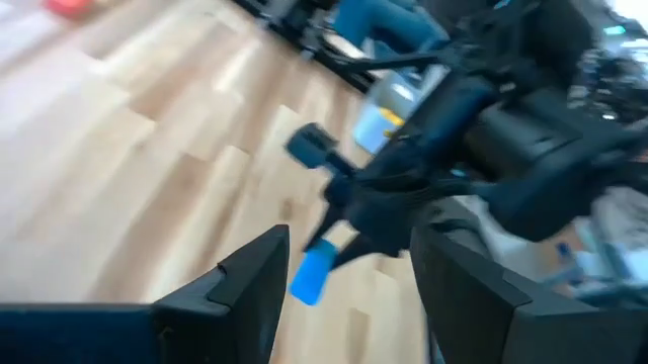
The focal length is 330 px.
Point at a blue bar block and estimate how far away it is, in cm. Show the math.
Location: (307, 287)
Opposite edges: (301, 265), (326, 277)
Apparent span = sqrt((326 - 301)^2 + (277 - 265)^2) = 28 px
Real span ≈ 2.6 cm
Distance from the camera = focal length * real span / apparent span = 330 * 2.6 / 28 = 30.6 cm
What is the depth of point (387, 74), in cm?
70.8
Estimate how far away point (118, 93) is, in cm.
39.5
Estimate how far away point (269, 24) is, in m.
0.671
